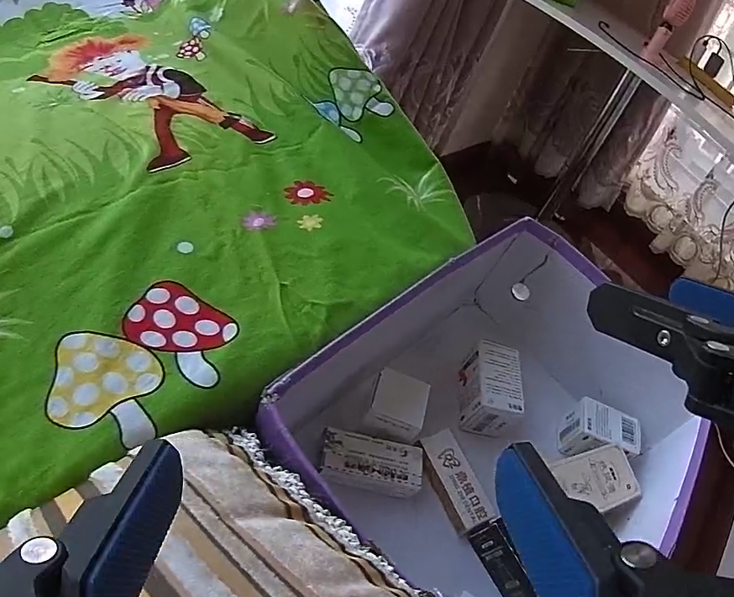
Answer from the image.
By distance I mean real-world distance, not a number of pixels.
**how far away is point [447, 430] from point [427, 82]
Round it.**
Around 0.94 m.

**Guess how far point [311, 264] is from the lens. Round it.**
Around 0.33 m.

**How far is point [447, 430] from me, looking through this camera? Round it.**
Around 0.39 m.

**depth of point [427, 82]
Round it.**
Around 1.11 m.

